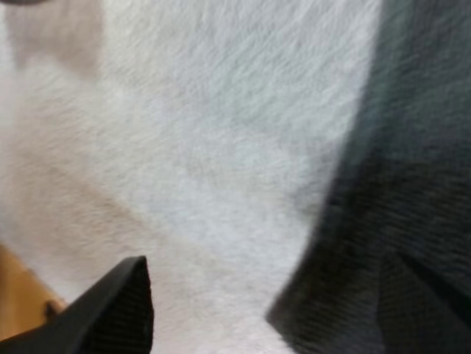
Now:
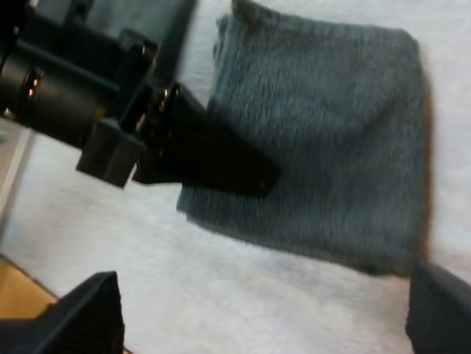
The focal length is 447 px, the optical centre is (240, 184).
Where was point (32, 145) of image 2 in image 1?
out of view
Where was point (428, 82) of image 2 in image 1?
out of view
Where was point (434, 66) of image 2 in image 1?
out of view
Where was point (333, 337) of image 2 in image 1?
out of view
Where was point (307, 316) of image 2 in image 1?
out of view
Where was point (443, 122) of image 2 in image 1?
out of view
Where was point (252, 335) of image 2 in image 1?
out of view
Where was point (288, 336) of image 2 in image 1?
out of view
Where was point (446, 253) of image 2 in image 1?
out of view
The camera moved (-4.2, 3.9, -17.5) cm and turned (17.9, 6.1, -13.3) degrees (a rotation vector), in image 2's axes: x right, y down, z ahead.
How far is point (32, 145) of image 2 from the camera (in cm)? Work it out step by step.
In image 1: out of view, so can't triangulate
Depth by eye ~ 61.3 cm
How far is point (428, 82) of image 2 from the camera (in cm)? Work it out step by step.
In image 1: out of view, so can't triangulate
Depth by eye ~ 29.9 cm
